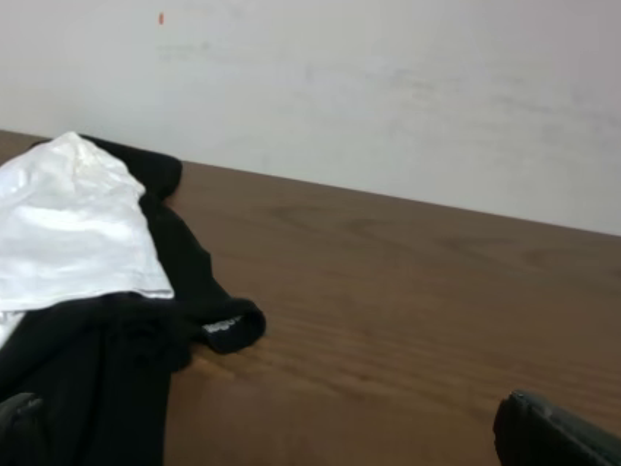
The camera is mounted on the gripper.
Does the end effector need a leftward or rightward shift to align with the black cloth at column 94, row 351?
left
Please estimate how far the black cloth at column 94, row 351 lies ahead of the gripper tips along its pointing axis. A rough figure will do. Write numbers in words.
sixteen centimetres
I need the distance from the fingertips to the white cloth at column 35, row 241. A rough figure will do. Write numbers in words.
thirty-three centimetres
